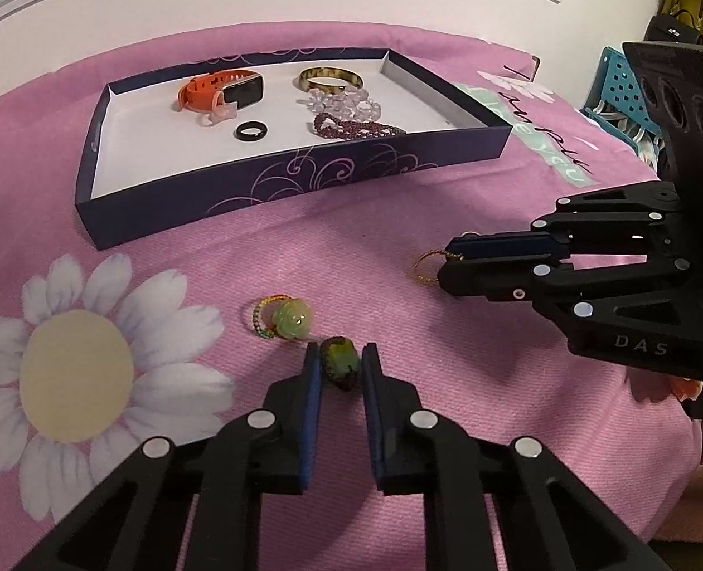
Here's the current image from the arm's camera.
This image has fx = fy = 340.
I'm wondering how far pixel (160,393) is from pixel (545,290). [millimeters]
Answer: 151
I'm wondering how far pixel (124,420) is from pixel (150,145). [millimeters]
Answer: 189
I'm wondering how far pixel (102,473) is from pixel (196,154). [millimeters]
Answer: 192
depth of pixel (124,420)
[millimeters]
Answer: 100
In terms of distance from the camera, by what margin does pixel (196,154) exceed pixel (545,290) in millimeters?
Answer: 81
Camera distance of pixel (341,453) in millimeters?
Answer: 110
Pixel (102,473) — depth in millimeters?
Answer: 85
